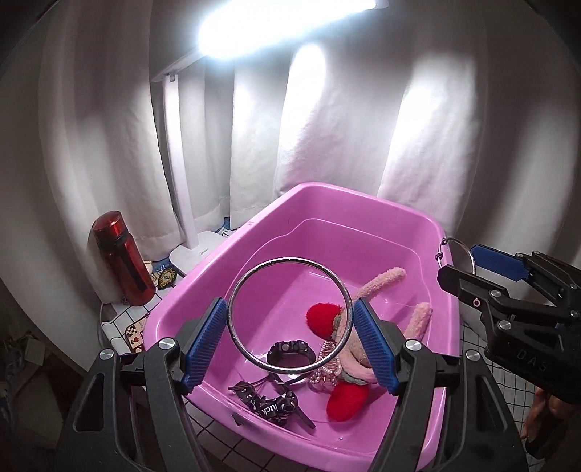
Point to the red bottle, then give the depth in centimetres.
x=122, y=258, 29.7 cm

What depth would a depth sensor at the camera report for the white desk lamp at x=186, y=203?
~41.5 cm

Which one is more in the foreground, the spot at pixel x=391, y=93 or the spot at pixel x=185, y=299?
the spot at pixel x=185, y=299

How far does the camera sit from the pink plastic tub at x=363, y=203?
~35.1 cm

